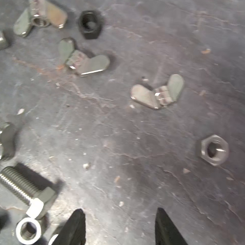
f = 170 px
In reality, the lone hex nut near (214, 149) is 27mm wide.
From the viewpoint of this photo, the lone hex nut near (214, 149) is 155mm away.
